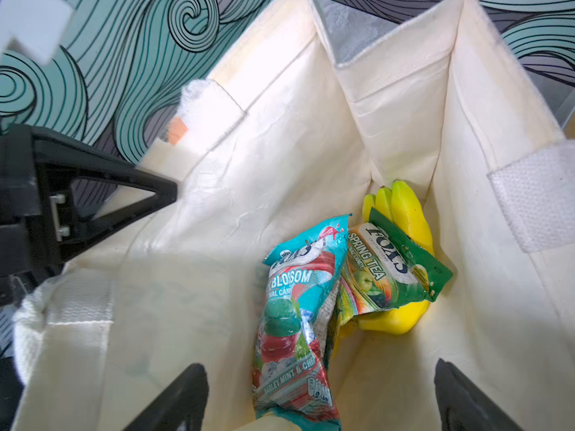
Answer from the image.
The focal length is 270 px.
Prompt: Is the green packet located at (x=385, y=268) beyond where the jaws end up after a 200 mm advance along their pointing direction? (Y/N)
Response: N

Prompt: Does the teal-red packet located at (x=297, y=331) lie on the left-hand or right-hand side of the gripper?
Response: left

Prompt: Depth reading at the teal-red packet located at (x=297, y=331) in mm?
Response: 221 mm

